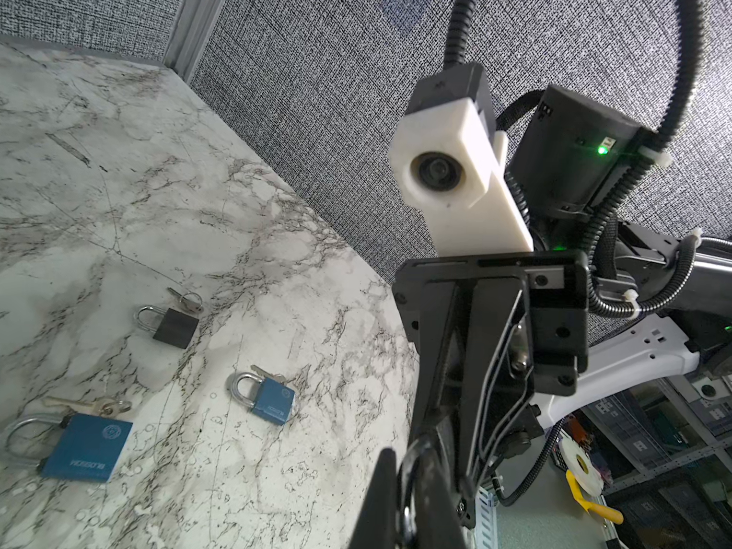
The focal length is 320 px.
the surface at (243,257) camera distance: 458 mm
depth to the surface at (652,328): 353 mm
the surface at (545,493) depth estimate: 562 mm
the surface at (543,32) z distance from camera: 503 mm
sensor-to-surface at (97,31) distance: 545 mm
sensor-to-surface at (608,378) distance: 357 mm
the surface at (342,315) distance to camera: 513 mm
